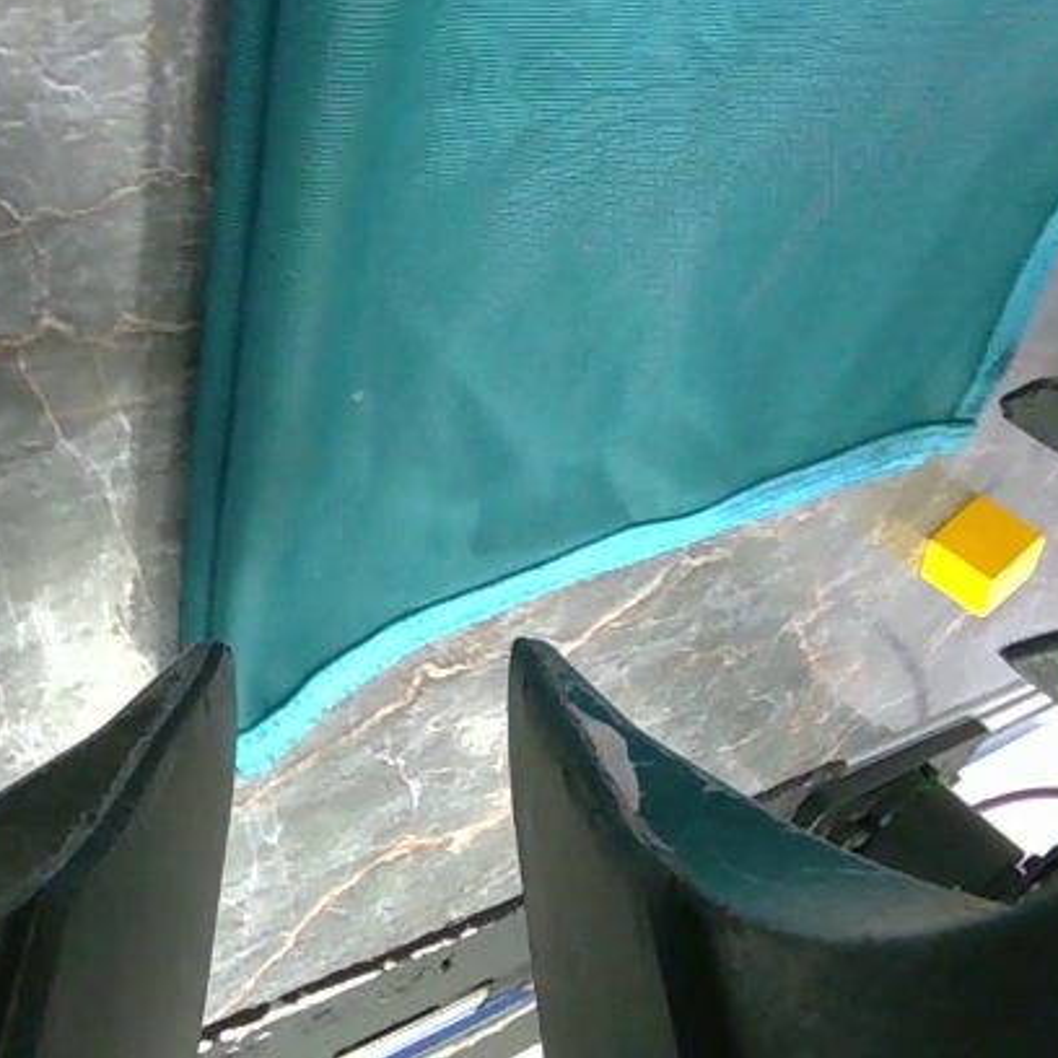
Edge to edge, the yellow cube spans 34 millimetres.
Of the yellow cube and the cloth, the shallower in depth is the cloth.
